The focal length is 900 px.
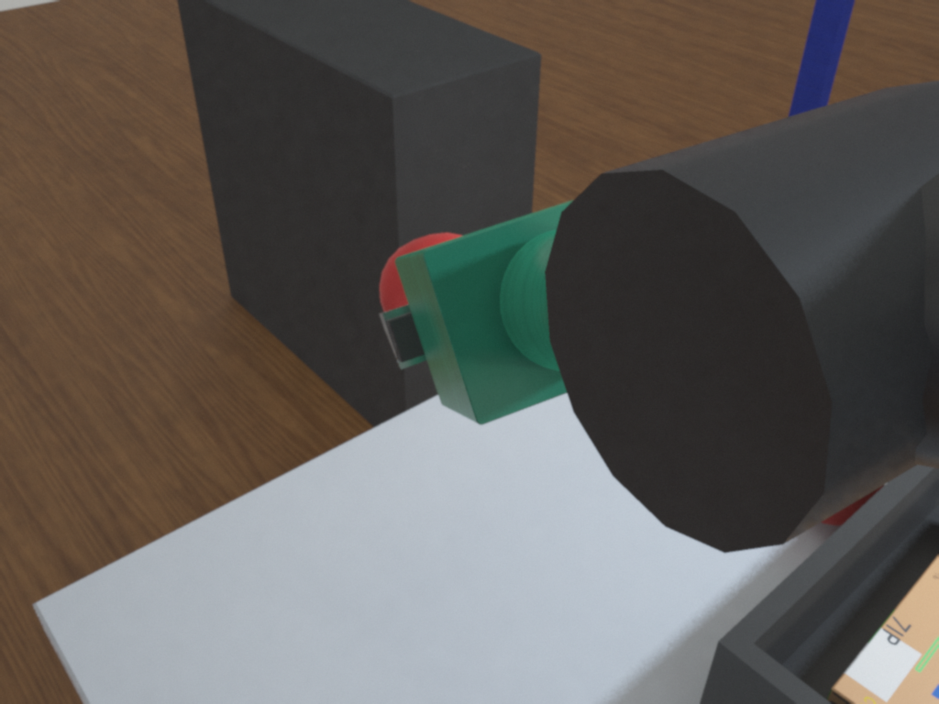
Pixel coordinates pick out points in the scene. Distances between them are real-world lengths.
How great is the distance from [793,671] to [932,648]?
83 mm

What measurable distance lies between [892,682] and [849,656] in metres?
0.08

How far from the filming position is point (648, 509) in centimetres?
16.7

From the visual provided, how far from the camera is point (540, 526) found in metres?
0.62

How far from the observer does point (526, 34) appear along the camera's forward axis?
12.523 ft

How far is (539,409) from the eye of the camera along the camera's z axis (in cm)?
71.3

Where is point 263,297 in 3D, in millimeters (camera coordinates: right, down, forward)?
(-469, -124, 2057)

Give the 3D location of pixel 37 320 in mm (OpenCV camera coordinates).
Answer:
(-1028, -75, 2146)

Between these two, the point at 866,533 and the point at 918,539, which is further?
the point at 918,539

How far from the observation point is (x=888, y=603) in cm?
56.5

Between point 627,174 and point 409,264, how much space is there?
16.4cm

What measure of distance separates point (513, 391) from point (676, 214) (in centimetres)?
15.5

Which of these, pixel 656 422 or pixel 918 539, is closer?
pixel 656 422

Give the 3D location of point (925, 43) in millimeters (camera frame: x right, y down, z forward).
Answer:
(1910, -1292, 3778)

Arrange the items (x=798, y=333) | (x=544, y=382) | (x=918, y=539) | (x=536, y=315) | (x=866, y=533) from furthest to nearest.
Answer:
(x=918, y=539) > (x=866, y=533) > (x=544, y=382) > (x=536, y=315) > (x=798, y=333)

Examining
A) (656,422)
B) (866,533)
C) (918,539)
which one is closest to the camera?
(656,422)

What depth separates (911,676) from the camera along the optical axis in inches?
18.00

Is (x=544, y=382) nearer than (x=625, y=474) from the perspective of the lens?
No

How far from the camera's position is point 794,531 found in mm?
136

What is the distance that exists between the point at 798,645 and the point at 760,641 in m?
0.09

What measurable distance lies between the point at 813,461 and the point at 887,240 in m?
0.03

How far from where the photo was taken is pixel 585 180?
275.4cm

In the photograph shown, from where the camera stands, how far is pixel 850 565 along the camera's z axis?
20.77 inches
